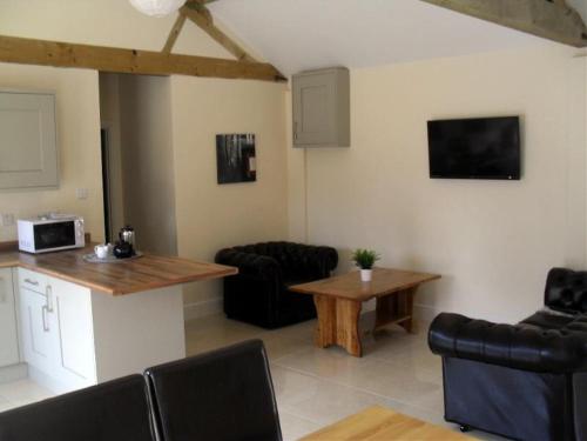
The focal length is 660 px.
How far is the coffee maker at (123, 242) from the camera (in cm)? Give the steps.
Edges: (125, 226), (125, 258)
True size: about 22.7 cm
Size in the image = 258 - 226 = 32 px
Distance from the camera = focal length * true size / size in the image = 660 * 22.7 / 32 = 468.2 cm
